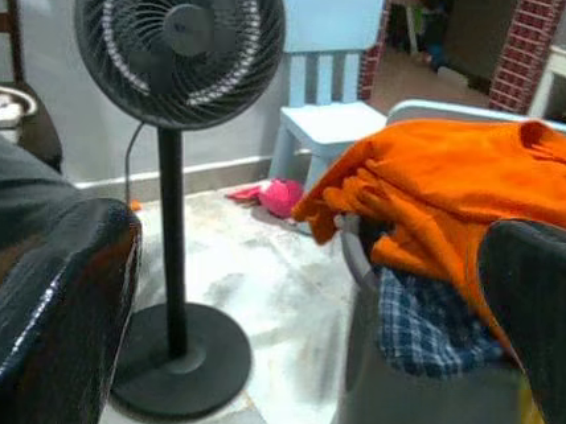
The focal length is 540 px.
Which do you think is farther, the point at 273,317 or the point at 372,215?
the point at 273,317

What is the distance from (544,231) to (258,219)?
1480 mm

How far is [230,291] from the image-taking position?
4.245 feet

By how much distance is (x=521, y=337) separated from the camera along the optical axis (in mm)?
91

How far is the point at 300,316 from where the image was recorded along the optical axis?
124.7 cm

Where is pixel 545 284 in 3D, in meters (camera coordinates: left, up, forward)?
(-0.040, -0.011, 0.083)

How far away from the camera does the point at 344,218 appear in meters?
0.519

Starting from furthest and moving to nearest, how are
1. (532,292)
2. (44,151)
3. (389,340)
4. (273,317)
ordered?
(273,317)
(44,151)
(389,340)
(532,292)

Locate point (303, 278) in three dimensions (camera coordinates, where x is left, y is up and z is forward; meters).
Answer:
(-0.050, -0.167, 1.364)

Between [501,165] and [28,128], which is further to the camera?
[28,128]

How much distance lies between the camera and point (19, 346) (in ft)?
0.197

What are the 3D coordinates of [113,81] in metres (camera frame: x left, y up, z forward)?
(0.211, 0.162, 0.662)

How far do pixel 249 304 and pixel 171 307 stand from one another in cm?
29.1

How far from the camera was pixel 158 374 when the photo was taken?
102.9 centimetres

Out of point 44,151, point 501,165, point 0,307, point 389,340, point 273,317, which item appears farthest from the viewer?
point 273,317

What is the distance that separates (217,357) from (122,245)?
103.4 centimetres

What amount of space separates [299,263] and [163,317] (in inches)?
16.11

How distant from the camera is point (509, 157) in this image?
0.459 meters

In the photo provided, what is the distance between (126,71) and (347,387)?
456mm

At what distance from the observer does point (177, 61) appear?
0.678 metres

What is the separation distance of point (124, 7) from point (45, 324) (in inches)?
26.01

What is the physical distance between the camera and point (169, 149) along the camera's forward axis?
0.835 metres

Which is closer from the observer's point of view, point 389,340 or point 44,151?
point 389,340
